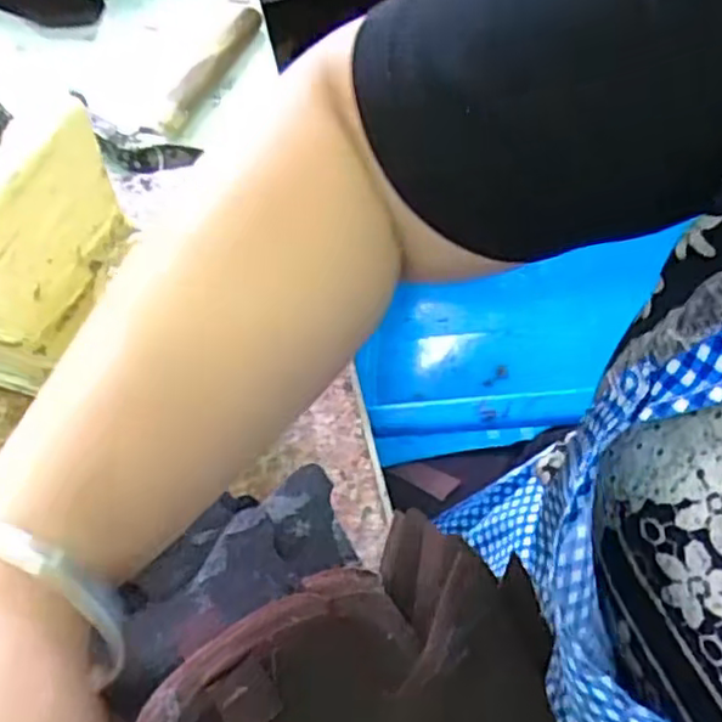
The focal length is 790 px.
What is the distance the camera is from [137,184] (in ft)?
1.721

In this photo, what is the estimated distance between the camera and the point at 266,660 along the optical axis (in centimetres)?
29.1

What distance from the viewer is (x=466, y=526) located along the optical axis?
44.1 cm

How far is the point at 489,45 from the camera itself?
0.843 ft

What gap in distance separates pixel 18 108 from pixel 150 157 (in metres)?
0.190

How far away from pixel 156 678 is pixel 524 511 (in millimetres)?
205

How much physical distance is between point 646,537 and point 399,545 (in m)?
0.140

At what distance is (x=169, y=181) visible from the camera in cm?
53.1

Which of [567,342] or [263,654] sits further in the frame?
[567,342]

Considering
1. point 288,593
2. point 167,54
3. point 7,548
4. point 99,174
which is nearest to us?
point 7,548

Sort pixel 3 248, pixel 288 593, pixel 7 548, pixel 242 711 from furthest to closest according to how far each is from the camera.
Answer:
1. pixel 3 248
2. pixel 288 593
3. pixel 242 711
4. pixel 7 548

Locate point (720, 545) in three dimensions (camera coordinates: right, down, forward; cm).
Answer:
(9.4, 4.8, 21.1)

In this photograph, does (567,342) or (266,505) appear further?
(567,342)

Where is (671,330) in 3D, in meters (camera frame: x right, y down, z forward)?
(0.088, -0.009, 0.231)

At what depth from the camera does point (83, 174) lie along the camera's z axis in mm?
390

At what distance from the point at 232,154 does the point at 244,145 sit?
0.59 inches

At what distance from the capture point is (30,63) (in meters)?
0.681

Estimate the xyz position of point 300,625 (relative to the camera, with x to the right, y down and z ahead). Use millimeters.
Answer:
(-24, 102, 304)

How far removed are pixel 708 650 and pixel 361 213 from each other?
17.2 cm

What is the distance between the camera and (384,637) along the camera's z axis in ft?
1.026

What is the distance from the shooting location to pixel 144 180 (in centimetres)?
52.6

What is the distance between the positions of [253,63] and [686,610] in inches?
22.87

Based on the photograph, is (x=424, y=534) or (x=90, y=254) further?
(x=90, y=254)
